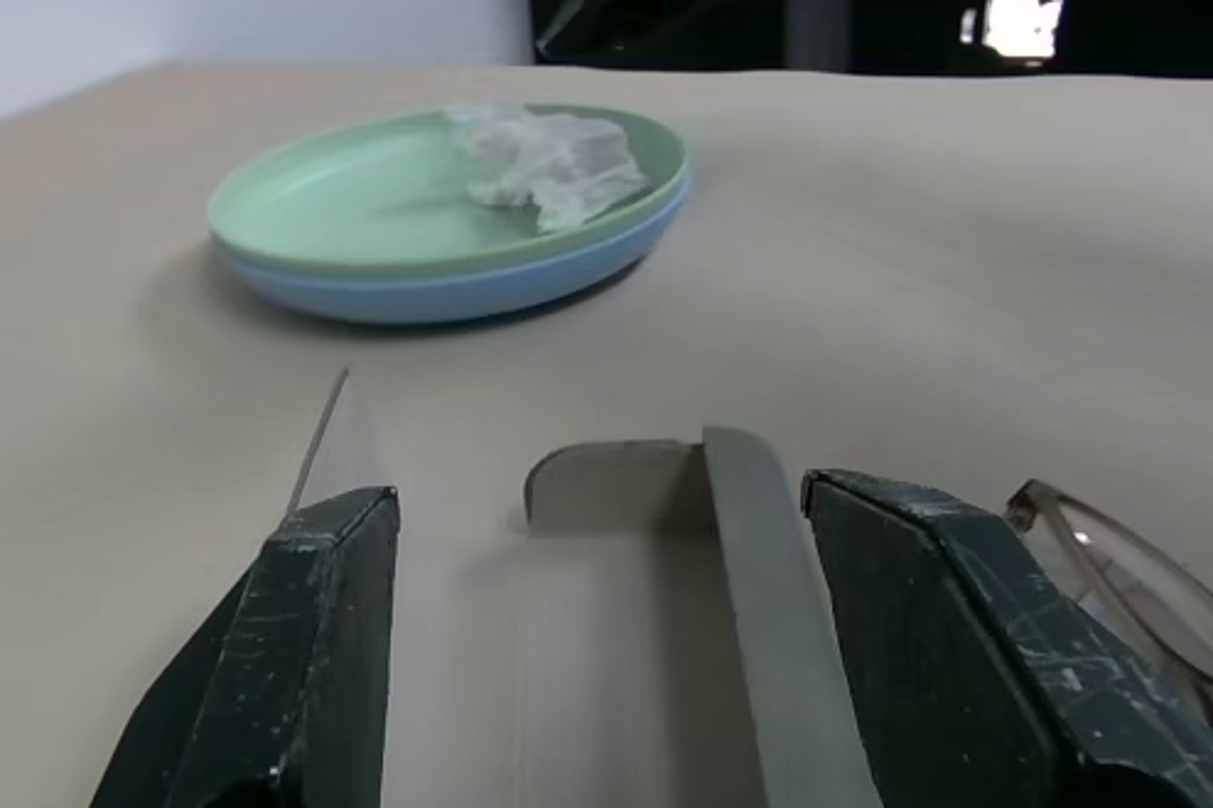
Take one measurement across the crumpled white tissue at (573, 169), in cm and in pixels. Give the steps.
Real size: about 7.5 cm
Edges: (465, 169), (639, 169)
Size in pixels = 639 - 465 = 174 px
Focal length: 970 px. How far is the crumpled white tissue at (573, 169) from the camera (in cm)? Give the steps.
Distance = focal length * real size / size in pixels = 970 * 7.5 / 174 = 41.8 cm
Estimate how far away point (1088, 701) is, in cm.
6.1
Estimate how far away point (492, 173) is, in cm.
40.1
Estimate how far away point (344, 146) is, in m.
0.47
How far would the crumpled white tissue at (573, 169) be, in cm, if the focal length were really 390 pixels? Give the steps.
Distance = focal length * real size / size in pixels = 390 * 7.5 / 174 = 16.8 cm
